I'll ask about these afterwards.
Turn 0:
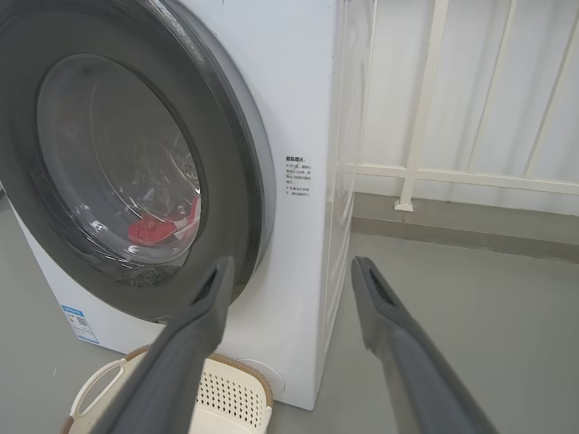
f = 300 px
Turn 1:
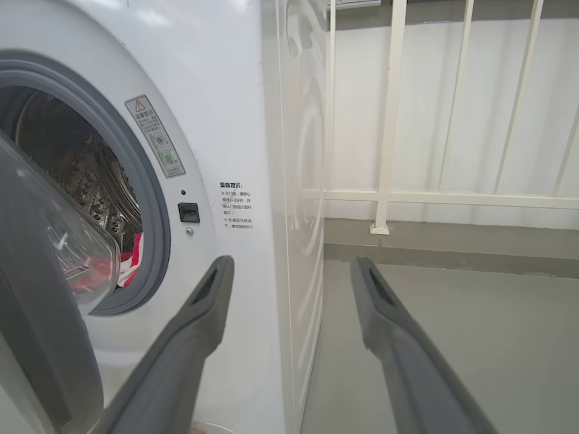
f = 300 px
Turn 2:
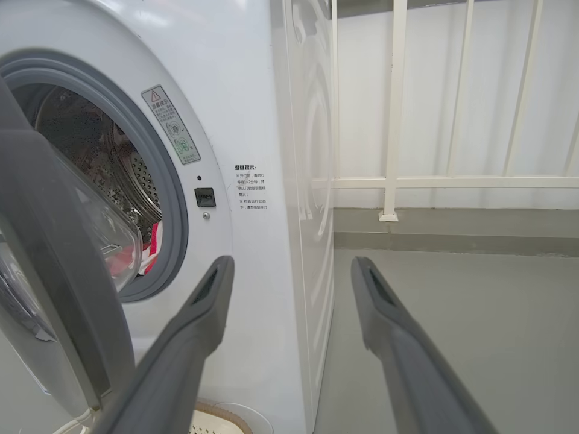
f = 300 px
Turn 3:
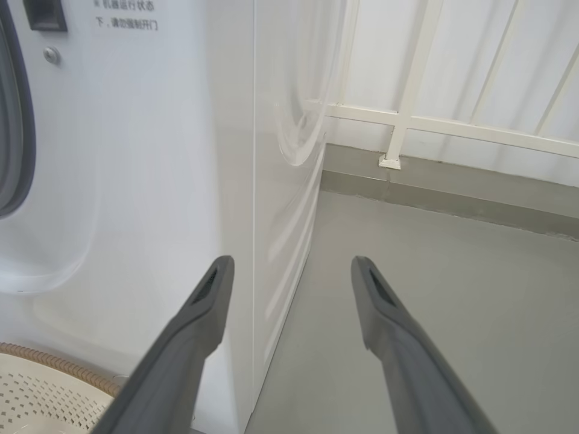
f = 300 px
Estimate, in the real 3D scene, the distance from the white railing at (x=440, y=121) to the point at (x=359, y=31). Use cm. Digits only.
39.2
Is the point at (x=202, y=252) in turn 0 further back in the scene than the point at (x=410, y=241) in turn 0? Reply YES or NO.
NO.
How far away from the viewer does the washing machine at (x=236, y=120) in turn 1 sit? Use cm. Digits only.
25.8
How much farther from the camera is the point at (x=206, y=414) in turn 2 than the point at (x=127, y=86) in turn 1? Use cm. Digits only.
14.4
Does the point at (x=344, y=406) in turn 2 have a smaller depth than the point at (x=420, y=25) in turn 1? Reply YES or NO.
YES.
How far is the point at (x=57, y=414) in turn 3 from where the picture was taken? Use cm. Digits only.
36.3
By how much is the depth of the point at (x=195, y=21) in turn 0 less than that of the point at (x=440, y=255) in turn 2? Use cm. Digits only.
79.6
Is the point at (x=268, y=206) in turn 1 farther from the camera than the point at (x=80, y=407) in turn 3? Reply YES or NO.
NO.
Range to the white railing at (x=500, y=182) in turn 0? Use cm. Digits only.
115.3
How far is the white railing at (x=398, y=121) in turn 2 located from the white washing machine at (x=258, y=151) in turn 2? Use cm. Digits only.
97.7
